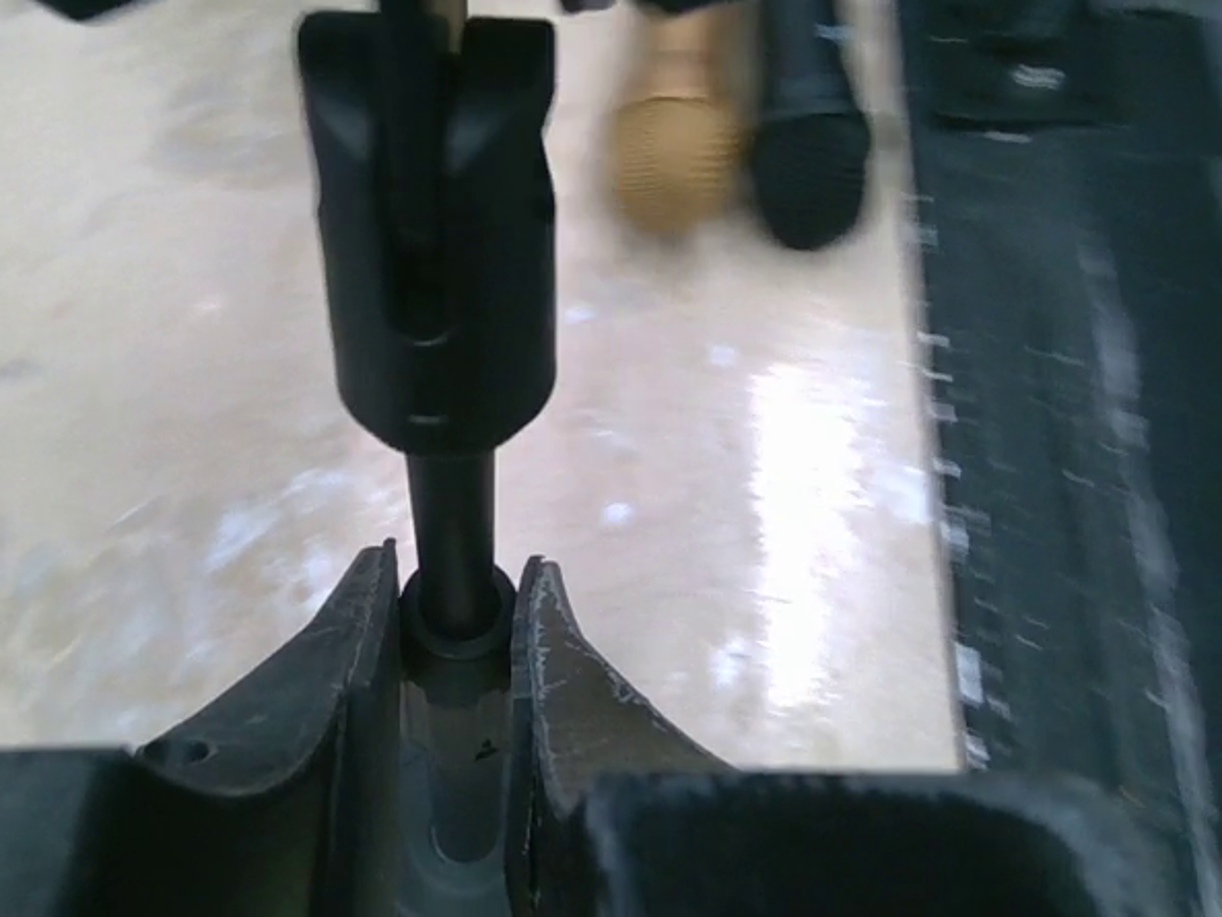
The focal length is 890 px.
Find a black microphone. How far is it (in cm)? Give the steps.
Position in the image: (815, 134)
Opposite edges: (761, 99), (858, 106)
Size in the image = sqrt((858 - 761)^2 + (106 - 99)^2) = 97 px
Actual size: about 3.2 cm
Depth = focal length * actual size / size in the image = 890 * 3.2 / 97 = 29.4 cm
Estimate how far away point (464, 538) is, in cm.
11.0
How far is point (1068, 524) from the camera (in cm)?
28.8
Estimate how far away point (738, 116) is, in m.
0.311
